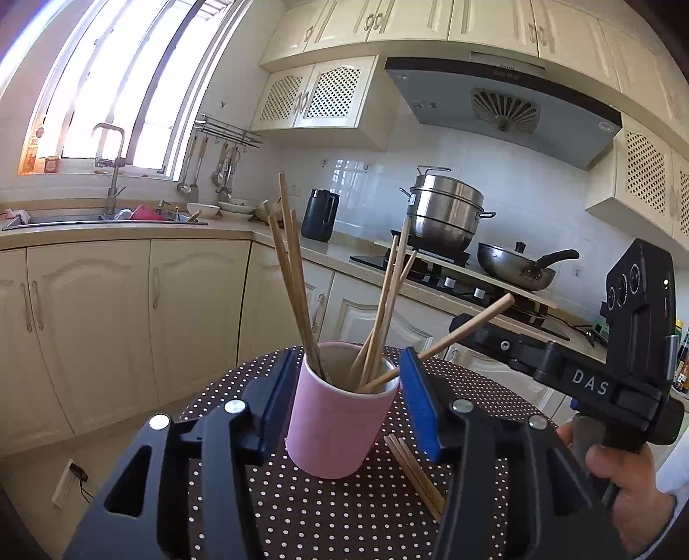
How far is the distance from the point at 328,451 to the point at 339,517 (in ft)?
0.20

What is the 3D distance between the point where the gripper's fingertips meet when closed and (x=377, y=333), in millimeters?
105

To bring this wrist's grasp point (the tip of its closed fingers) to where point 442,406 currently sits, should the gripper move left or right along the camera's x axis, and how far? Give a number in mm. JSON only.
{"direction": "right", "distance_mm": 32}

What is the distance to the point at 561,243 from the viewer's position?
88.5 centimetres

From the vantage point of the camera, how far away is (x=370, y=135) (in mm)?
1089

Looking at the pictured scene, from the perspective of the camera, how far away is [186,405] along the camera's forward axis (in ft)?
2.81

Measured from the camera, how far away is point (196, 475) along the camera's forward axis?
0.15 m

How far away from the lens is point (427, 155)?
115.3 cm

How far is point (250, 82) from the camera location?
112.9 cm

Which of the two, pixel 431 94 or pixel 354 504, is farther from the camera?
pixel 431 94

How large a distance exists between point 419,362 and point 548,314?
1193 mm

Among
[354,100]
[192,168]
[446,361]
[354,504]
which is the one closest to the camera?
[354,504]

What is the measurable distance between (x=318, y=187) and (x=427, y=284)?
101.5cm

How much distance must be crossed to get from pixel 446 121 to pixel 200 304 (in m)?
1.33

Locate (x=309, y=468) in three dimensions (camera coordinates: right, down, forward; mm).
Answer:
(-32, 158, 193)

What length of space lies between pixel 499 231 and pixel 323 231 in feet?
2.60

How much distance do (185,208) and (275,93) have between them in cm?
83.6

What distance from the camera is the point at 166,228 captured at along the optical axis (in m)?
0.65

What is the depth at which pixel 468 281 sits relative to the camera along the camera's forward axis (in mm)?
762

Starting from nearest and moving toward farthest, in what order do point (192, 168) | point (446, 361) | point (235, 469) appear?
point (235, 469) < point (446, 361) < point (192, 168)

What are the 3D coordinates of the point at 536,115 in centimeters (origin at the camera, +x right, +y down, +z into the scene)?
(71.8, -65.2, 64.6)

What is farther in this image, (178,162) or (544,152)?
(178,162)

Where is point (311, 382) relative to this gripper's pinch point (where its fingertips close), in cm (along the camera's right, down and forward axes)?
(-2.4, 3.2, 4.8)

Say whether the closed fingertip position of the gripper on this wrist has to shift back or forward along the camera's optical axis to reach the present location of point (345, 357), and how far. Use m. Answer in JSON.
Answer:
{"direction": "forward", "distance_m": 0.106}

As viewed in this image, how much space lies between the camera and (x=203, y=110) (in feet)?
3.28

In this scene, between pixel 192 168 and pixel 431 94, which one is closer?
pixel 431 94

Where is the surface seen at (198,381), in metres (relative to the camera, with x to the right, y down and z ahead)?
(-0.608, 0.385, 0.922)
